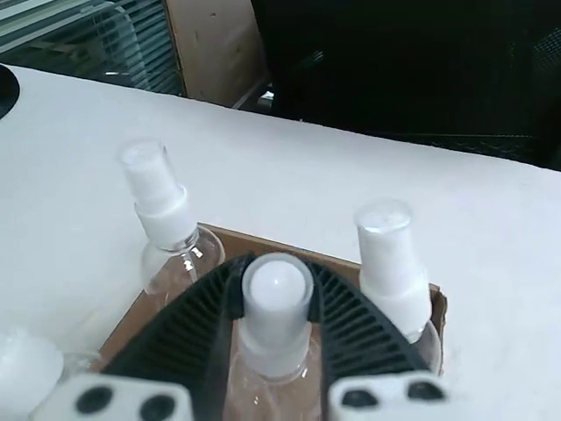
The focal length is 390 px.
Tell me how far into the scene the spot at pixel (230, 17) sits, measured from the camera.
A. 592 cm
B. 196 cm
C. 112 cm
D. 340 cm
-> C
Compared with the spot at pixel (525, 219), is the spot at pixel (119, 94) closer to the camera?
A. Yes
B. No
-> B
how far apart the spot at pixel (366, 114) and the spot at pixel (230, 17)
A. 121 cm
B. 79 cm
-> B
Which of the spot at pixel (366, 114) and the spot at pixel (546, 258) is the camera farther from?
A. the spot at pixel (546, 258)
B. the spot at pixel (366, 114)
-> B
ok so the spot at pixel (447, 160) and the spot at pixel (331, 242), which one is further away from the camera in this shot
A. the spot at pixel (331, 242)
B. the spot at pixel (447, 160)
-> B
Now find how far the spot at pixel (331, 242) is from the spot at pixel (447, 160).
A. 16 cm
B. 31 cm
-> A
